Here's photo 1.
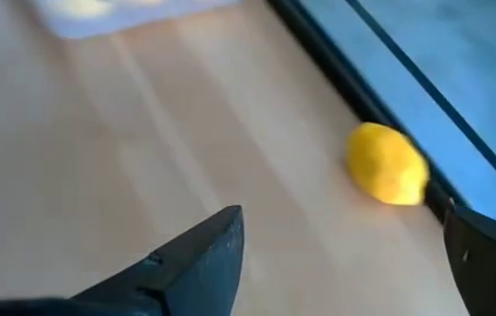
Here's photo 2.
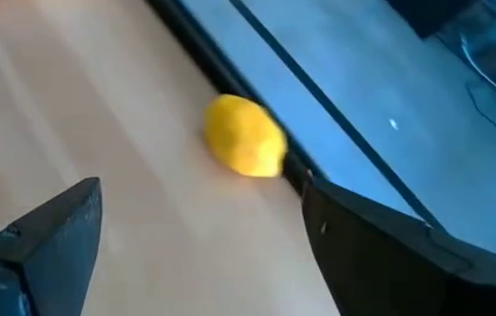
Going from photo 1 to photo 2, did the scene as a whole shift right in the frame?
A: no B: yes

A

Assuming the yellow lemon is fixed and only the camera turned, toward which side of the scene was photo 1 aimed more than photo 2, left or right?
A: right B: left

B

